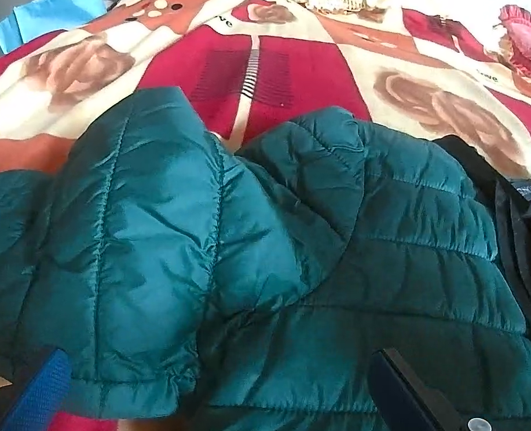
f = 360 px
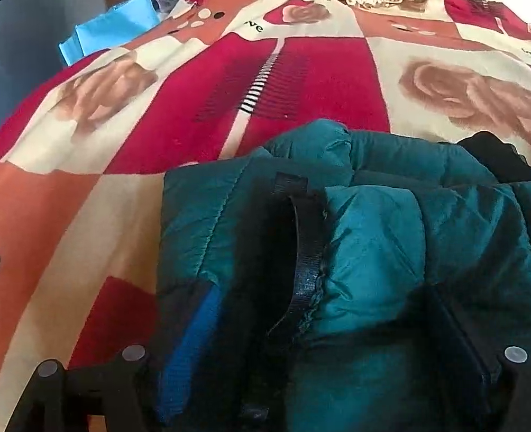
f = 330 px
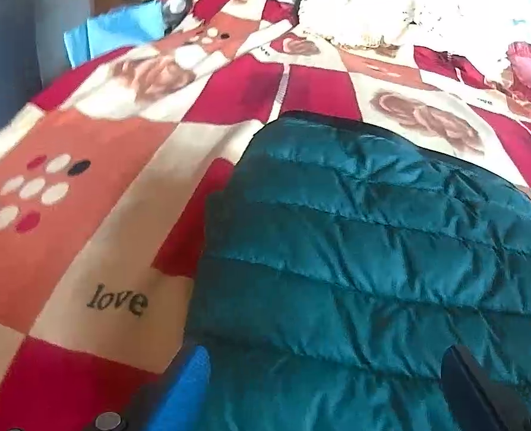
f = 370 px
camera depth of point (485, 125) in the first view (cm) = 38.4
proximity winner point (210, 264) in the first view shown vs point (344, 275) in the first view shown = point (210, 264) in the first view shown
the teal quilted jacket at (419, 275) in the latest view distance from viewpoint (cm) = 16.7
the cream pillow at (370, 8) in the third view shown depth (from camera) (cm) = 98.9
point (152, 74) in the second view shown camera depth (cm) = 41.5
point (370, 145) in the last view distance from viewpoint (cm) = 23.3
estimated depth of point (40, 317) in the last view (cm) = 24.4
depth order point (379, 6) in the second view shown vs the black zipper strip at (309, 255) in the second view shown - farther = point (379, 6) in the second view shown
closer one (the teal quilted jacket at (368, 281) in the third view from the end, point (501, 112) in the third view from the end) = teal quilted jacket at (368, 281) in the third view from the end
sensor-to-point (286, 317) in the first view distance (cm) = 15.5
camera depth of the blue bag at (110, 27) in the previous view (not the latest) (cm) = 69.0
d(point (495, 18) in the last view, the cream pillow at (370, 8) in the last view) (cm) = 50.6
